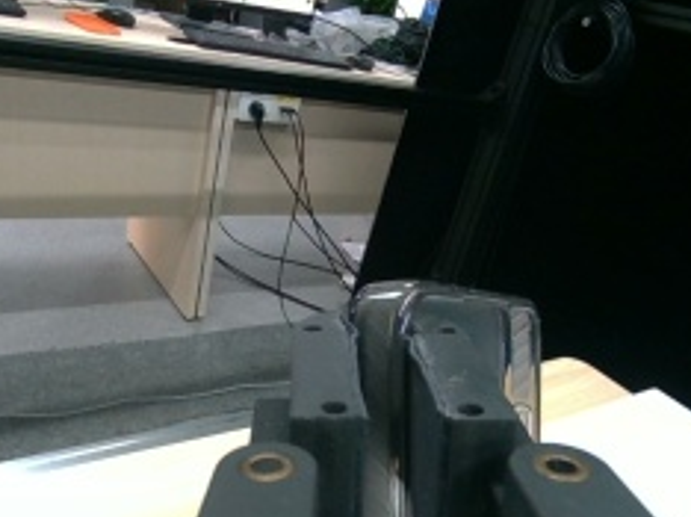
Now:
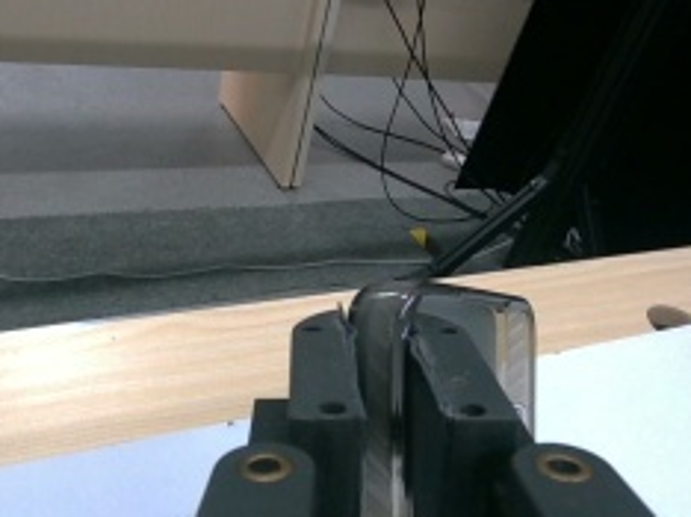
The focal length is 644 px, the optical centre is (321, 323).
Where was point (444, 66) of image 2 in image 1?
[327, 202]
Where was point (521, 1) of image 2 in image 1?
[387, 145]
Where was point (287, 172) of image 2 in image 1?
[191, 304]
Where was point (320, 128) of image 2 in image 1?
[222, 259]
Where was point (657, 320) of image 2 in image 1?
hidden
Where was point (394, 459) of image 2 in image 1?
moved
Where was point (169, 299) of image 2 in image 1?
[74, 437]
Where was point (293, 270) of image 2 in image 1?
[198, 398]
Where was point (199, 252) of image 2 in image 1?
[104, 387]
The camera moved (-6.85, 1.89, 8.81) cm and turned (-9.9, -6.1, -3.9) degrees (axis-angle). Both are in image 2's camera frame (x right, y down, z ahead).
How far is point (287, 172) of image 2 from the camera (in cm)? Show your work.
In image 1: (191, 304)
Lens distortion: small
Without the rotation = (191, 304) rotated by (9.9, 6.1, 3.9) degrees = (265, 185)
Shift in x = 265 − 287 = -22 px
Pixels from centre = 265 − 321 = -56 px
Depth = (focal length × move right − pixels from centre × move ahead) ÷ shift = (644 × (-6.85) − (-56) × 8.81) ÷ (-22) = (-4411.4 − (-493.36)) ÷ (-22) = -3918.04 ÷ (-22) = 178.1 cm
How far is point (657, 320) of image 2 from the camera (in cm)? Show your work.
In image 1: hidden, so can't triangulate
Depth by eye ≈ 46.7 cm
